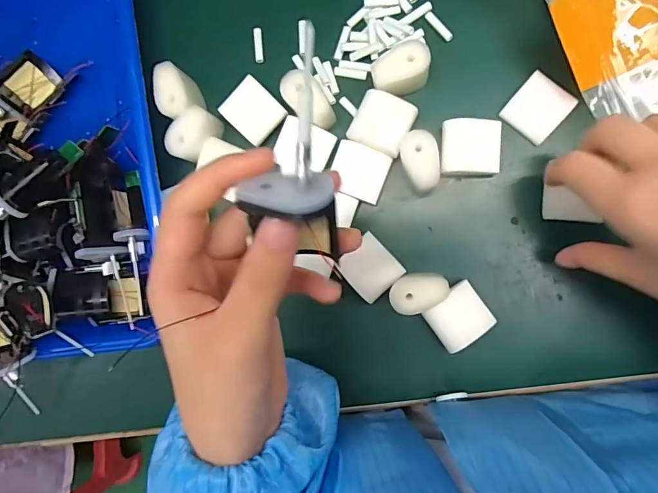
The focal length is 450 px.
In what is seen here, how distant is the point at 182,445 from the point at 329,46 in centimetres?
26.0

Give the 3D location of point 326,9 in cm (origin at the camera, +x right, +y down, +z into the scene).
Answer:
(-0.2, -16.4, 31.4)

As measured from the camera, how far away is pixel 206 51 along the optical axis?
317mm

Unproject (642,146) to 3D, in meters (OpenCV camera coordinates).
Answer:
(0.144, -0.046, 0.208)

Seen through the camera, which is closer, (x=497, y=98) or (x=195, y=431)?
(x=195, y=431)

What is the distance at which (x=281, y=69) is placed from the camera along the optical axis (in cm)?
31.4

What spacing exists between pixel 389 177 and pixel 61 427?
0.342 meters

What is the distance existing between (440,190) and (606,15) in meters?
0.130

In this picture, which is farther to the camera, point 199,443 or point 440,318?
point 440,318

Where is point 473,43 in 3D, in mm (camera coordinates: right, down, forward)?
(94, -132, 294)

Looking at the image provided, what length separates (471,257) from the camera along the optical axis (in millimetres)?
305

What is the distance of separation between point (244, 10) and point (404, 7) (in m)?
0.112

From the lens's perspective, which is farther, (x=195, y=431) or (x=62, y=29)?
(x=62, y=29)

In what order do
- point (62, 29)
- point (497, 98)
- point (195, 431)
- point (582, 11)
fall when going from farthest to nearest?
point (62, 29)
point (497, 98)
point (582, 11)
point (195, 431)

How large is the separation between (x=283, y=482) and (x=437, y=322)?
5.45 inches

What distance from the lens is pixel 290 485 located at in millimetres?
195

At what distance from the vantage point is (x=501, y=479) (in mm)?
187

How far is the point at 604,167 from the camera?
216mm

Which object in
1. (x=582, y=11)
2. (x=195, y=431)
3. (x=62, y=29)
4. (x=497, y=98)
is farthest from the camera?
(x=62, y=29)

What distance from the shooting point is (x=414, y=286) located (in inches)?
11.01

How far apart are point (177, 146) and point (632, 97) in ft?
0.908

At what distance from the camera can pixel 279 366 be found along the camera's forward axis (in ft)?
0.692

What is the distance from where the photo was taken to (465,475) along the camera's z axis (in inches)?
7.65
